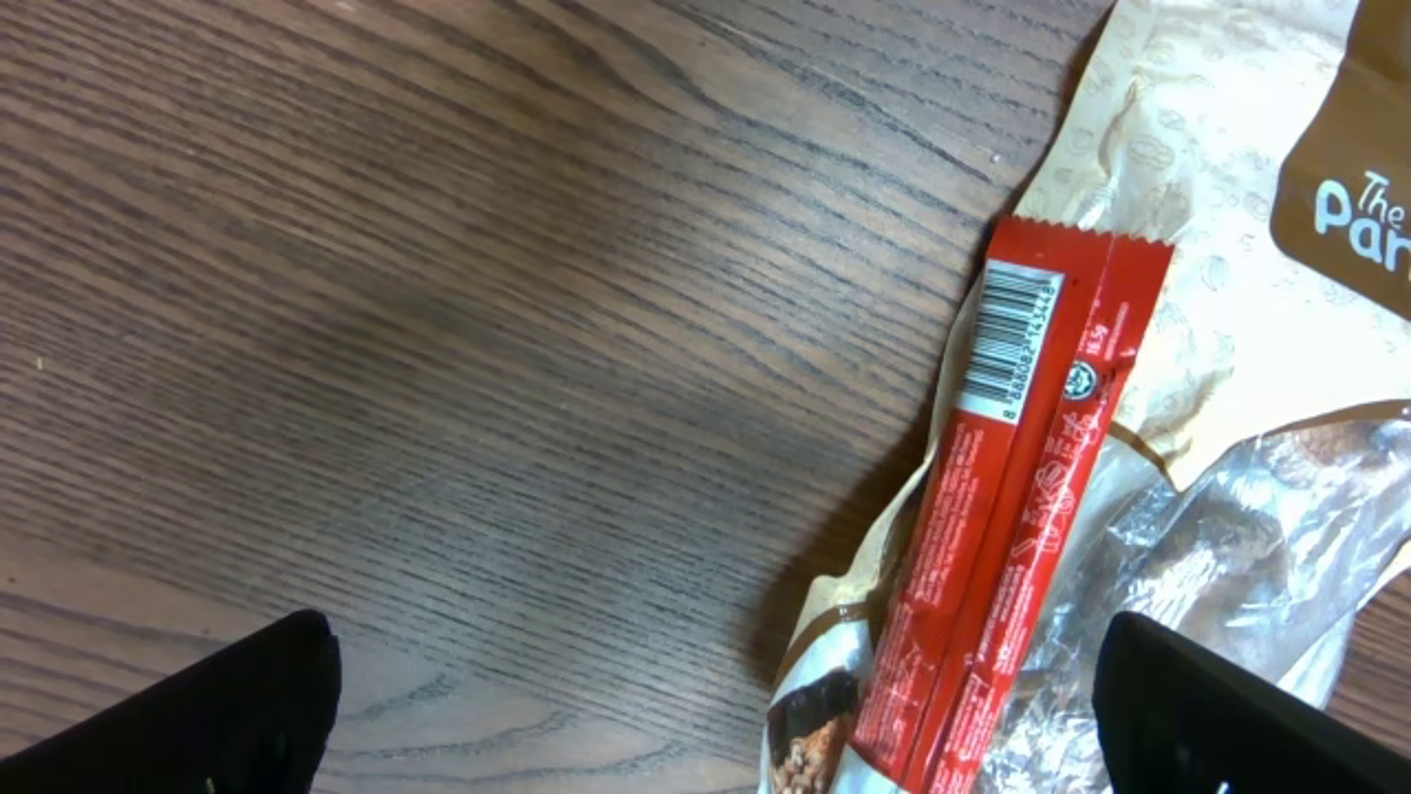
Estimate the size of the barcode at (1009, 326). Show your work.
Actual size ≈ 3.2 cm
Opposite edges: (984, 415), (1026, 267)
Size in pixels = √((1026 − 984)² + (415 − 267)²) = 154 px
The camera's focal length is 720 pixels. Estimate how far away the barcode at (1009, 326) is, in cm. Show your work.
Depth = focal length × actual size / size in pixels = 720 × 3.2 / 154 = 15.0 cm
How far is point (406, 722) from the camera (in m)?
0.182
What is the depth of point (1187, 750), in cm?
6.8
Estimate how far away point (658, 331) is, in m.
0.160
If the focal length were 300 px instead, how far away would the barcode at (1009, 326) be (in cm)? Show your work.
Depth = focal length × actual size / size in pixels = 300 × 3.2 / 154 = 6.2 cm
